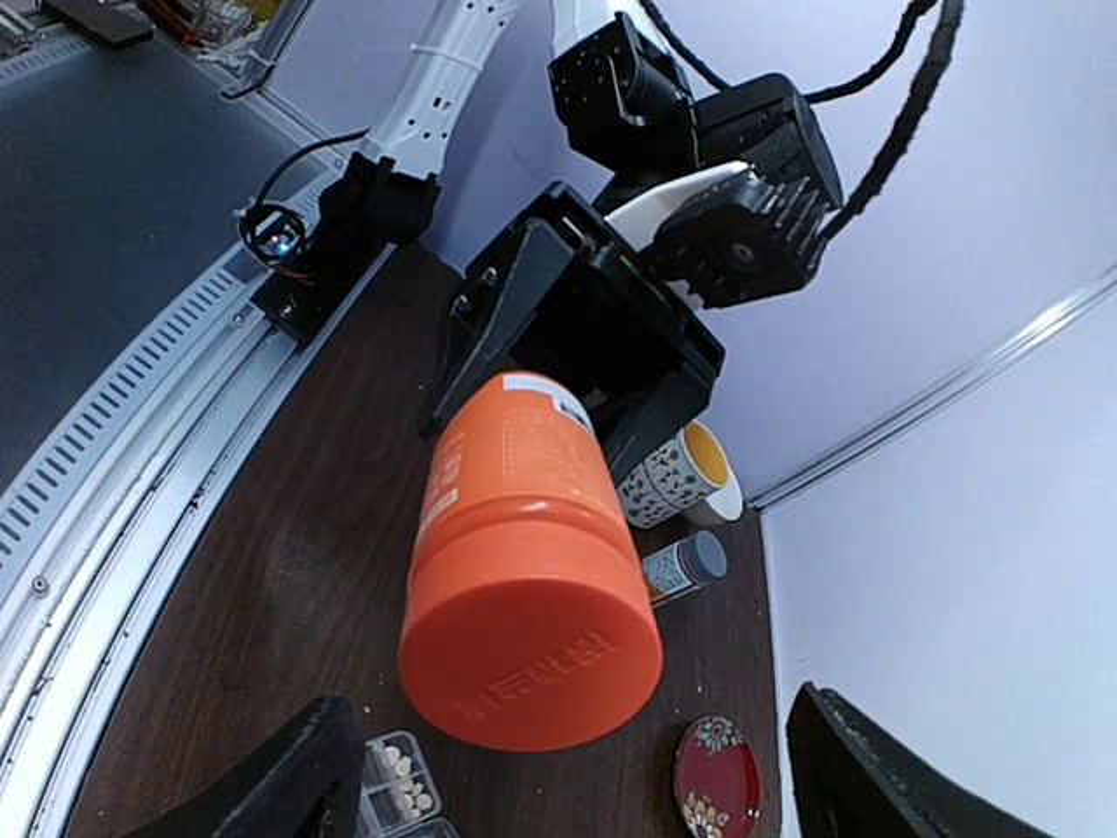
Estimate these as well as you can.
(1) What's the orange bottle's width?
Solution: 4.6cm
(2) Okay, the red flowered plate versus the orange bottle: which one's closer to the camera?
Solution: the orange bottle
